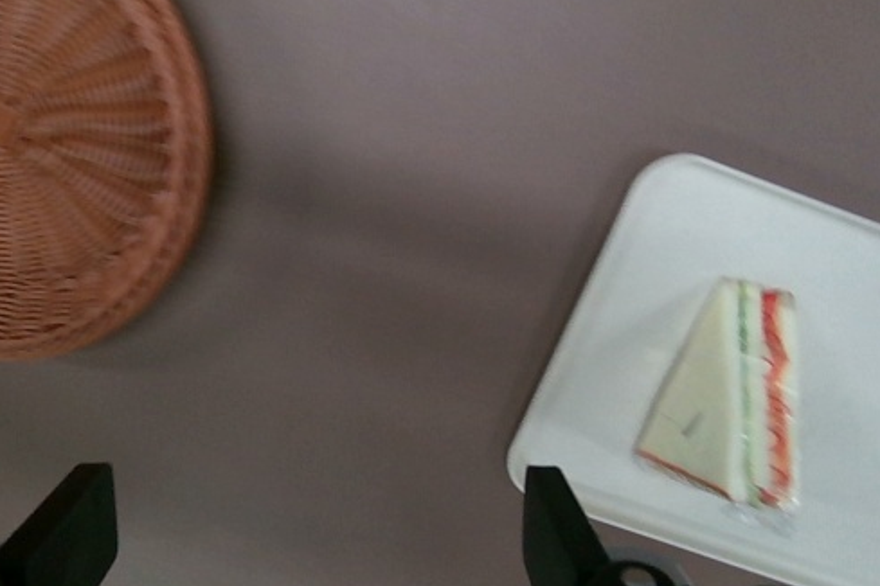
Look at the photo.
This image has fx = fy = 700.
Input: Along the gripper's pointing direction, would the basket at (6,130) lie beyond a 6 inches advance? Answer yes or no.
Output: yes
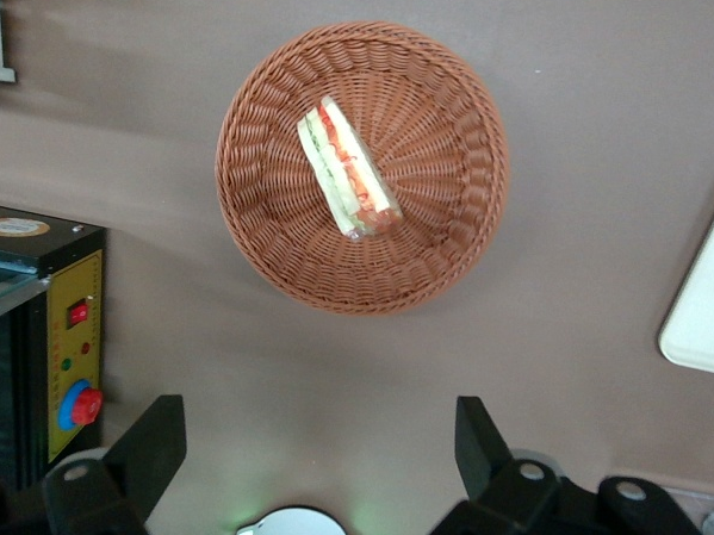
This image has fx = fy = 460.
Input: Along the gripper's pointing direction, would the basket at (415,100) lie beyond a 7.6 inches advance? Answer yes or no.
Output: yes
